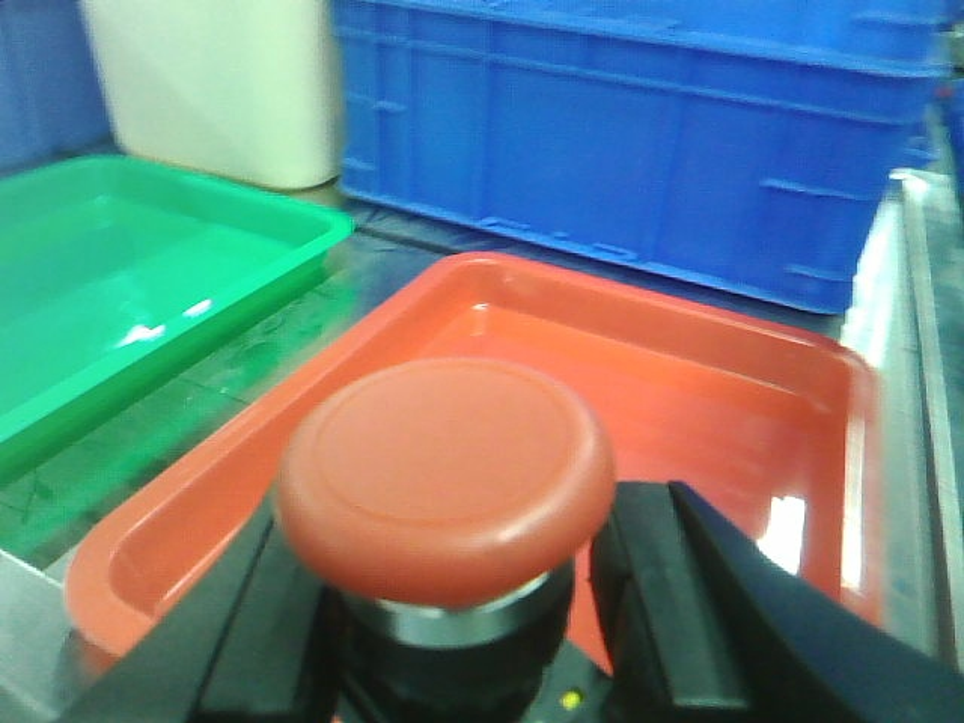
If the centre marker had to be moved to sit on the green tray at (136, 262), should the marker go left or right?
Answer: left
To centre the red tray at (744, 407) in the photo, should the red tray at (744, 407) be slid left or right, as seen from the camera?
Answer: left
